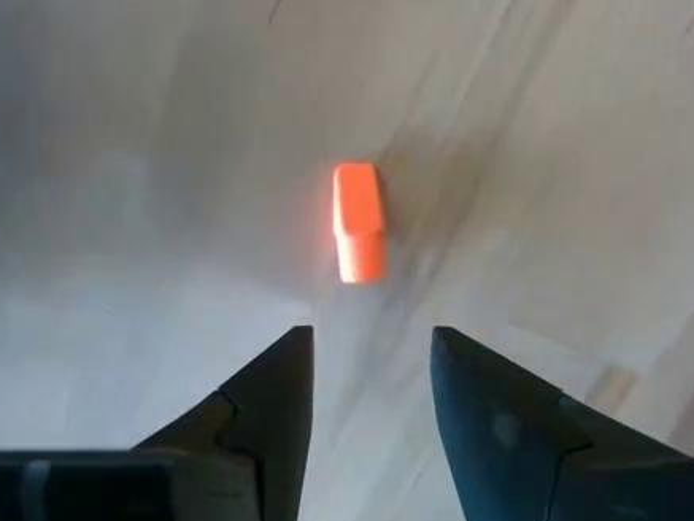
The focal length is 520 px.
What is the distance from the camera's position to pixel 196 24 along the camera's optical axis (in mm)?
96

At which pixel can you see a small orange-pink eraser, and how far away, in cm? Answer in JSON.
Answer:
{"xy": [359, 221], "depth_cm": 10.5}

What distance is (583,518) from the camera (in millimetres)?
55

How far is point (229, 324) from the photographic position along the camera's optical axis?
4.69 inches

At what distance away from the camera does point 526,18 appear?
0.100 m

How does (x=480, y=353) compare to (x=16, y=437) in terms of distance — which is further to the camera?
(x=16, y=437)

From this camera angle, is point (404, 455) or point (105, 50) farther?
point (404, 455)

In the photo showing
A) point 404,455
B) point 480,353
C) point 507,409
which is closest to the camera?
point 507,409

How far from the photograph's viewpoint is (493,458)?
2.98 inches

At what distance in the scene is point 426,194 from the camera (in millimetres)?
111

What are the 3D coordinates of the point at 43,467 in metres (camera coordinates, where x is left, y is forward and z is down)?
(0.020, 0.033, 0.014)

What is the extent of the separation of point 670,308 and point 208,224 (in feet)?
0.364

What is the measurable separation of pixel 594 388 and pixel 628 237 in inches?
1.60

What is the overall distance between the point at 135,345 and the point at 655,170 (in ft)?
0.405

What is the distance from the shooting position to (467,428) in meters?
0.084

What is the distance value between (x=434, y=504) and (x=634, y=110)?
111 mm

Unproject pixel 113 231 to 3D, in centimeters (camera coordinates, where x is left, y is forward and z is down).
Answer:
(5.0, 10.9, -0.6)

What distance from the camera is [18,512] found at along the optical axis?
1.34 inches
